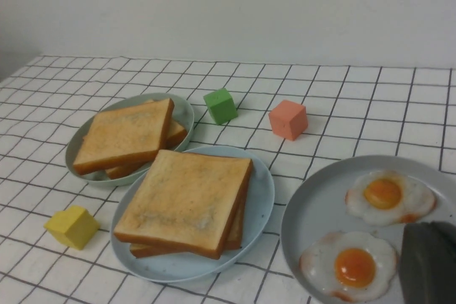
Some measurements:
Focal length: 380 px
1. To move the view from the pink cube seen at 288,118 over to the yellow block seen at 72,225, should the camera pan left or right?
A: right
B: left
B
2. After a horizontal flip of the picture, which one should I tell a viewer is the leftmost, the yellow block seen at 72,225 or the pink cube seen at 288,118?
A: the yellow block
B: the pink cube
B
